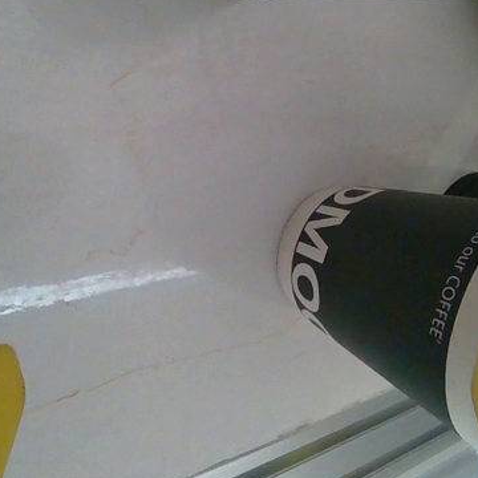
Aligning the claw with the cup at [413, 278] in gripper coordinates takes 0.05 m right and 0.03 m down.
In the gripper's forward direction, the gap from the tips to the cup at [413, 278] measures 0.07 m.
